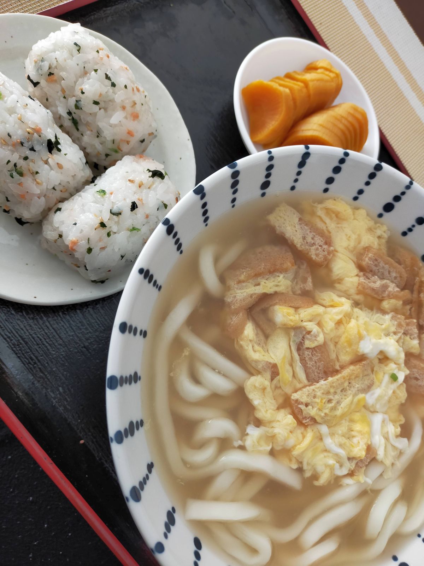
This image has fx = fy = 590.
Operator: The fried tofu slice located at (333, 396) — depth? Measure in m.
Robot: 0.289 m.
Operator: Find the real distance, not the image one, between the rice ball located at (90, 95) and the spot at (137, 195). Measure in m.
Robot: 0.053 m.
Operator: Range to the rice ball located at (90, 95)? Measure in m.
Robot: 0.288 m.
